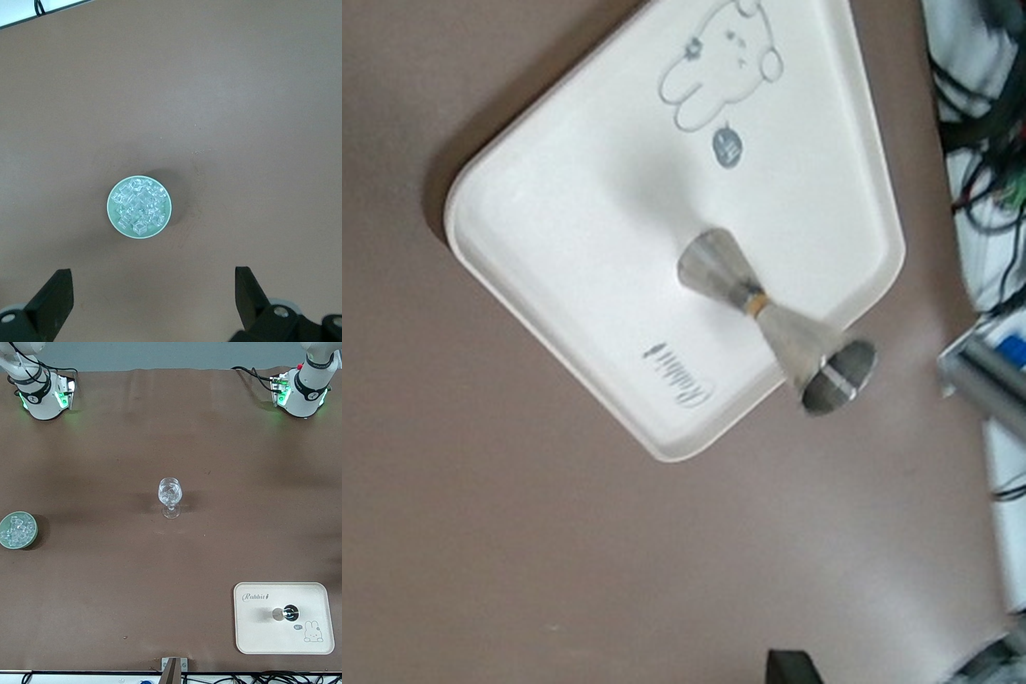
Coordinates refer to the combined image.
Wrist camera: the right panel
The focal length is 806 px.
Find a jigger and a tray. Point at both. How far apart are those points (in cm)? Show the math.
Jigger: at (769, 318), depth ≈ 41.7 cm
Tray: at (593, 200), depth ≈ 39.6 cm
Offset across the image ≈ 10.8 cm
Depth offset = 41.7 − 39.6 = 2.1 cm
Distance = √(offset across the image² + depth offset²) = √(10.8² + 2.1²) = 11.0 cm
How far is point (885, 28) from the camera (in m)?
0.422
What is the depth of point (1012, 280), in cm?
67.4
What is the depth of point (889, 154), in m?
0.490
